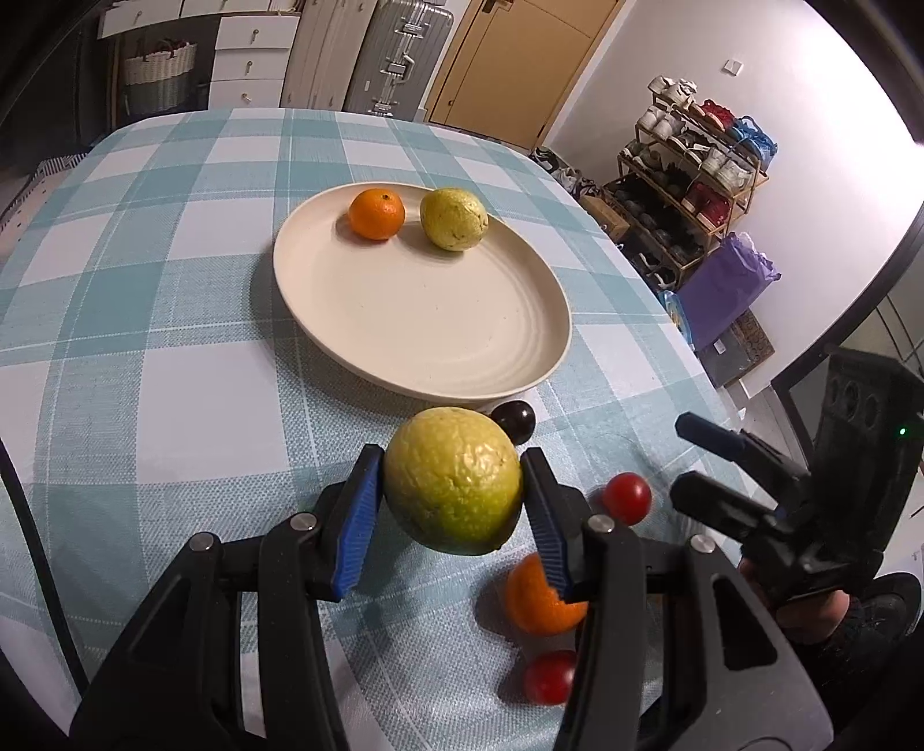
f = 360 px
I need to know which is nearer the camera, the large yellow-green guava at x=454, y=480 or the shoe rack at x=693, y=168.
The large yellow-green guava, it seems.
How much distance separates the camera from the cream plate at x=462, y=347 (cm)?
Its depth is about 21.2 centimeters.
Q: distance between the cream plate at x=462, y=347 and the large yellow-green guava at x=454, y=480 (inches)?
Somewhere around 4.9 inches.
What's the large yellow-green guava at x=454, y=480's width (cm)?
About 4.3 centimeters.
